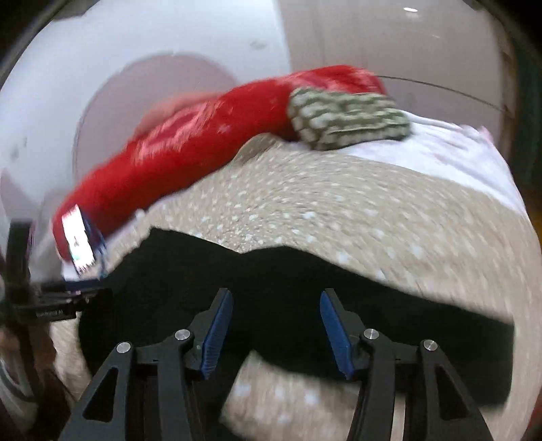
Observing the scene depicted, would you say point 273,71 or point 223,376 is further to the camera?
point 273,71

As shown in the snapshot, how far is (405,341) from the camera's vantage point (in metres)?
0.154

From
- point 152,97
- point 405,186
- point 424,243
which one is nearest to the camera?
point 424,243

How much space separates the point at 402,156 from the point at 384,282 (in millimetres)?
423

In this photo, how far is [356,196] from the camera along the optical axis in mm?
333

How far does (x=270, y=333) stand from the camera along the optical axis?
0.596ft

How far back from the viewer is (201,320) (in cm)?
8.8

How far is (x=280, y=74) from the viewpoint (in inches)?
68.34

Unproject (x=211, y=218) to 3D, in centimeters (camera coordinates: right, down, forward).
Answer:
(-11.3, -4.0, 37.8)

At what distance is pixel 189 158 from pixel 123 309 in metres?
0.396

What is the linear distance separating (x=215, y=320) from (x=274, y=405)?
0.410 ft

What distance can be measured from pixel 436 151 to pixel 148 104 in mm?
1607

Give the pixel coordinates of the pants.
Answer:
[271, 275]

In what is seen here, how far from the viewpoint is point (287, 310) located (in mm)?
190

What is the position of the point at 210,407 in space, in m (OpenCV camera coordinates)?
(-0.058, 0.156, 0.143)

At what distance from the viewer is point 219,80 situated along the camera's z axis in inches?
51.89

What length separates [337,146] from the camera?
1.692ft

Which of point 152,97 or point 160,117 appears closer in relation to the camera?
point 160,117
